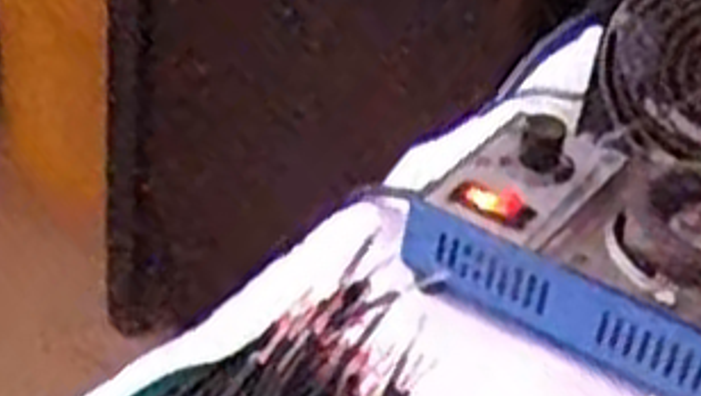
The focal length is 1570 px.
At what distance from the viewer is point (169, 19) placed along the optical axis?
3.974 ft

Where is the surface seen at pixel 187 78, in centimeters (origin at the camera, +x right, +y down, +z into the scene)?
(-12.8, -9.4, 122.7)

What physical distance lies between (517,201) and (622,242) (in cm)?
4.5

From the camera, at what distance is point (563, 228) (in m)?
0.611

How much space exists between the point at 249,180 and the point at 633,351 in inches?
24.77

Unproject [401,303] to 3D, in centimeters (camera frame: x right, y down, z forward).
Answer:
(1.8, 3.7, 55.0)

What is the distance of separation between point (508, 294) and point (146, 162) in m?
0.728

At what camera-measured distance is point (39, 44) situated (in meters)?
1.374

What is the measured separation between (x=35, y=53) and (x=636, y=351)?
908mm

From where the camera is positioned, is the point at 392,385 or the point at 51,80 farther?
the point at 51,80

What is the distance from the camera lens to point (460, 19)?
3.250 ft

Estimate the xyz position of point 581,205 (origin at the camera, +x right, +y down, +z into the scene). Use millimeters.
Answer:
(90, 3, 619)

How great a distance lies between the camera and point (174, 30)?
1217mm

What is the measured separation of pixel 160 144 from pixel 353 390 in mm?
759

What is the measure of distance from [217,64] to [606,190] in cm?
63.1

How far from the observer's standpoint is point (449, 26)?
99.7 centimetres

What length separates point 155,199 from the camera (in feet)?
4.181

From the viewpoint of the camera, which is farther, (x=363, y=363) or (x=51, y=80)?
(x=51, y=80)

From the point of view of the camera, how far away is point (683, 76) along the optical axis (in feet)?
2.263

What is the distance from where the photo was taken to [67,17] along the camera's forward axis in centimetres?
137.1
